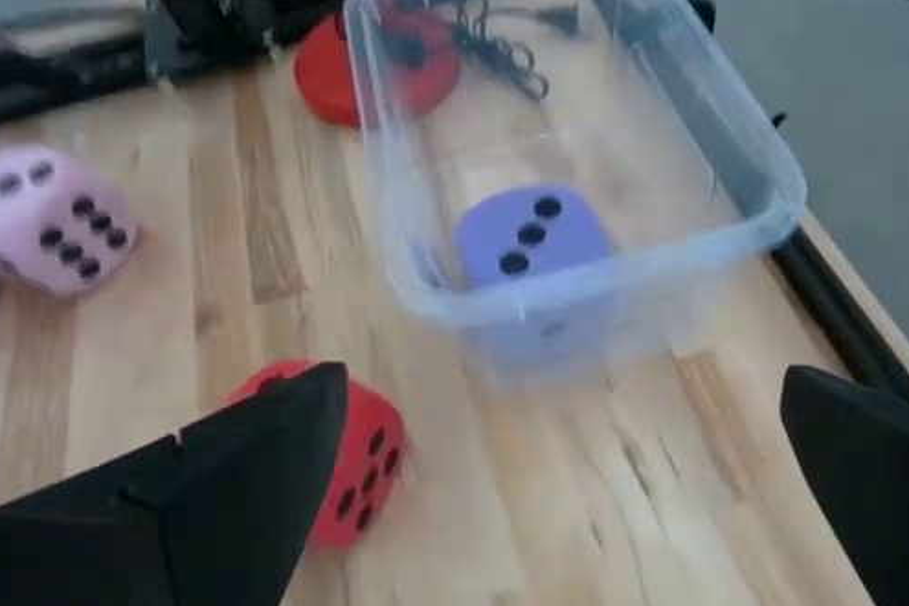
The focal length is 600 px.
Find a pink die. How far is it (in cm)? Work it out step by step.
Pixel: (35, 210)
Endpoints: (7, 268), (82, 164)
Span in pixels = √((82 - 7)² + (268 - 164)²) = 128 px
True span ≈ 8.5 cm
Depth = focal length · true span / span in pixels = 600 · 8.5 / 128 = 39.8 cm
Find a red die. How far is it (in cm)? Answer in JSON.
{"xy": [370, 456], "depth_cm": 31.4}
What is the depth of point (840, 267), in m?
0.395
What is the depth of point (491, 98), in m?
0.523
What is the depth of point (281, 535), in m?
0.084
